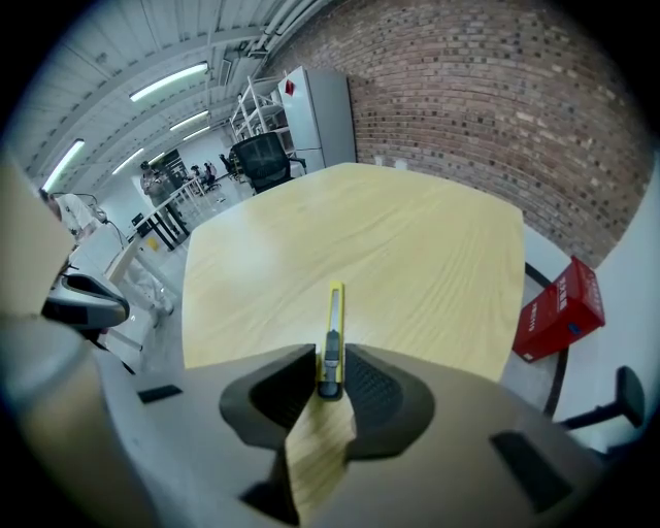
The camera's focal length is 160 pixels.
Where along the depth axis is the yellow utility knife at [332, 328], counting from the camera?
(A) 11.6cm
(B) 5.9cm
A
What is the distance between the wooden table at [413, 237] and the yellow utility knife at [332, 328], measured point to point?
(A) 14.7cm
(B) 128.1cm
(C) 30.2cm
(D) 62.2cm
A
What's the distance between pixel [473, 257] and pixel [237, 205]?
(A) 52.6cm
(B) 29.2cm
A
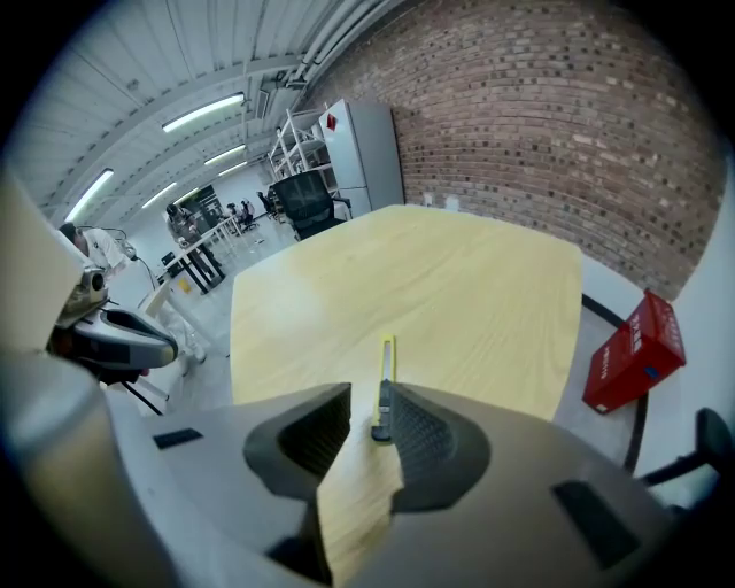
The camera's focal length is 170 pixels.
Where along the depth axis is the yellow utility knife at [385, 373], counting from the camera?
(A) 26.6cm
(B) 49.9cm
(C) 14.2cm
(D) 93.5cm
C
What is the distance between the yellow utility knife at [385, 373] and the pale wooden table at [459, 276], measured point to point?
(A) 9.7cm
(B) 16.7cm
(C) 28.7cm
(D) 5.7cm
B
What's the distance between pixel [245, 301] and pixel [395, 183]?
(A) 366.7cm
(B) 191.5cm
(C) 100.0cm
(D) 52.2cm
B
